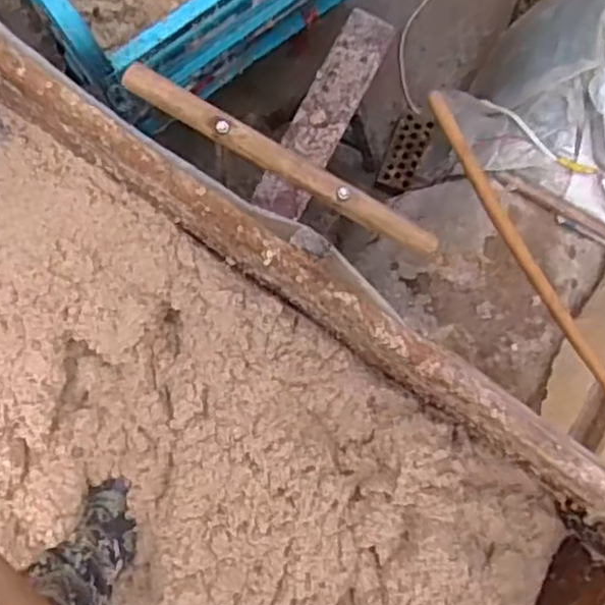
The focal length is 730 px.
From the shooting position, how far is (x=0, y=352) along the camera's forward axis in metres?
1.19

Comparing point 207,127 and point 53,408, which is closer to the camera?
point 207,127

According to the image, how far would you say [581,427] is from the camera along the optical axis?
61.26 inches

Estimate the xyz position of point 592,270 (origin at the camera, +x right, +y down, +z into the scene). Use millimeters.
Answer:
(611, -70, 1613)

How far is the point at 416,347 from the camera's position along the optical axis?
928 millimetres

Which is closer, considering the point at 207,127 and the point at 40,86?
the point at 207,127

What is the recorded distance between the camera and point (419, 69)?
2294 mm

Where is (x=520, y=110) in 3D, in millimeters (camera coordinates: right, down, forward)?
(467, -414, 1605)

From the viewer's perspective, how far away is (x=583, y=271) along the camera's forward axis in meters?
1.59

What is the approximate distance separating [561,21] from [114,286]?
1174 millimetres

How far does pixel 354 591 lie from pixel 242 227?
64.9cm

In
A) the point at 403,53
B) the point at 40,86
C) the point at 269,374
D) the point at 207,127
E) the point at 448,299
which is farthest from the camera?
the point at 403,53

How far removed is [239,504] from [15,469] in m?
0.36

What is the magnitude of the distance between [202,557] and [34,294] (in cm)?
51.0

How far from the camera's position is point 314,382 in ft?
3.91

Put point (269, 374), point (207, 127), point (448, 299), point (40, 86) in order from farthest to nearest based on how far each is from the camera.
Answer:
point (448, 299), point (269, 374), point (40, 86), point (207, 127)

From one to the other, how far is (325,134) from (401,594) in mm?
1019

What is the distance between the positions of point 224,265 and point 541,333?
0.74 m

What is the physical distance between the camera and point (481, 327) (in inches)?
60.03

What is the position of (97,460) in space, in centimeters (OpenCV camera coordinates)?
(-34.0, 26.2, 120.3)

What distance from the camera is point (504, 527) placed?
1.23 metres

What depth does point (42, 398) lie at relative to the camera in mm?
1187

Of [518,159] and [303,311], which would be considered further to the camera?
[518,159]
